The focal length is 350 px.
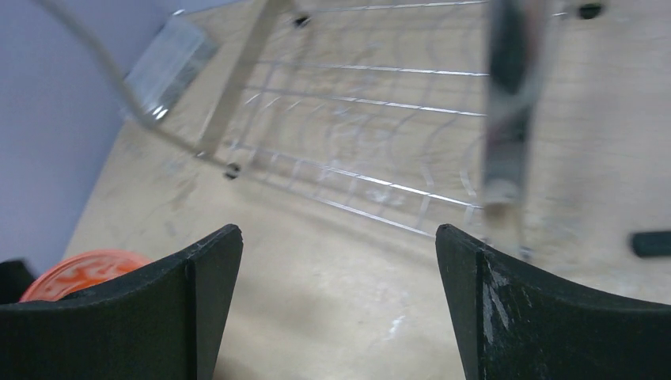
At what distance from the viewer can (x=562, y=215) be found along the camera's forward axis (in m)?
0.288

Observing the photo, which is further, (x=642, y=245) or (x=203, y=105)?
(x=203, y=105)

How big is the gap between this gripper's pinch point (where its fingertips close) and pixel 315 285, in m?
0.243

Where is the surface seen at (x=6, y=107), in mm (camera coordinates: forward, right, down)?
(597, -589, -155)

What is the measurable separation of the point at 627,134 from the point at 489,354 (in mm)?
291

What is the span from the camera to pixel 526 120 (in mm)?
139

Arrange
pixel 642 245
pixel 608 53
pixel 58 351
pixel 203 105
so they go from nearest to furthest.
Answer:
pixel 58 351 < pixel 642 245 < pixel 608 53 < pixel 203 105

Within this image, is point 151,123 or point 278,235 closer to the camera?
point 278,235

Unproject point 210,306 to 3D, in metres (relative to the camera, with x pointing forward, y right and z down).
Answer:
(0.113, -0.044, 0.037)

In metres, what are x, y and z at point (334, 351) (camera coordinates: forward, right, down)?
(0.343, -0.008, 0.156)

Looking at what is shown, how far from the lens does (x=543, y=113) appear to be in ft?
1.061

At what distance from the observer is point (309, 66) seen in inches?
19.54

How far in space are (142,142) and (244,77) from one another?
252mm

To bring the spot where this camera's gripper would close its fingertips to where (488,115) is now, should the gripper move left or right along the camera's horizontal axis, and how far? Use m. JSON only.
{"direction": "right", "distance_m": 0.063}

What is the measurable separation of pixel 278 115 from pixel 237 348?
0.309 metres

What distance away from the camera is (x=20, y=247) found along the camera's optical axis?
63.1 centimetres

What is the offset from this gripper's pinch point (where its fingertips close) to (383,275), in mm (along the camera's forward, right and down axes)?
(195, 43, 64)

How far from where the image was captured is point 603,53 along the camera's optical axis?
315 mm

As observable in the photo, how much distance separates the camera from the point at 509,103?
0.447 feet

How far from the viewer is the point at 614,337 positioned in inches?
2.07

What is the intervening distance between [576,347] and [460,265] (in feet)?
0.194

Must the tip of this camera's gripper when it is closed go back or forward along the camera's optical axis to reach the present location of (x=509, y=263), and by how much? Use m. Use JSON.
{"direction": "back", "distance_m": 0.051}

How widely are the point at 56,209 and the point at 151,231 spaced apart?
29.1cm

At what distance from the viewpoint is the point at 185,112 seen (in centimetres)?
61.1

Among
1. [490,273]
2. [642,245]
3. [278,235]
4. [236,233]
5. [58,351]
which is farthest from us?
[278,235]

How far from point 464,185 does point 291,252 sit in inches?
8.15

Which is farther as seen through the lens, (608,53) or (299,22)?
(299,22)
